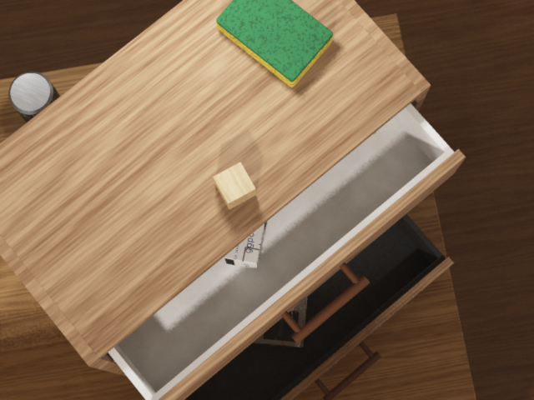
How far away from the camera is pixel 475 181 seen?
2.431m

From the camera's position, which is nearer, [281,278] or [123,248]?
[123,248]

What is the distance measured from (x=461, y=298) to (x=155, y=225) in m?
1.342

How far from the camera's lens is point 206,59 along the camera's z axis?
1.201 metres

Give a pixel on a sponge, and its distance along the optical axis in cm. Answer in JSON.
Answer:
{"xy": [276, 35], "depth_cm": 117.8}

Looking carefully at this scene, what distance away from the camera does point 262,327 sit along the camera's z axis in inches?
45.67

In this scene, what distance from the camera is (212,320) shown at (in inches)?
49.02

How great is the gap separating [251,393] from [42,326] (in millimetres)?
334

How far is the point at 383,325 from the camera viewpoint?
1665 mm

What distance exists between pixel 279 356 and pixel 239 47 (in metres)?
0.595

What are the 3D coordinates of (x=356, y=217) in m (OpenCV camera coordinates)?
(0.103, 0.021, 1.266)

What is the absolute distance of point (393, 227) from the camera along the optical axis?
1678mm

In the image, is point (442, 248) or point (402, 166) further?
point (442, 248)

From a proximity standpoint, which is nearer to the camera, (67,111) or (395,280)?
(67,111)

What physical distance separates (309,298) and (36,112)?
49.0 centimetres

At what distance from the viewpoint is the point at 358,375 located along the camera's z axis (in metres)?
1.590

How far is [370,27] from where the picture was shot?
1.206 metres

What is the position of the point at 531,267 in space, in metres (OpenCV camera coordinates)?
(0.575, 0.148, 2.392)
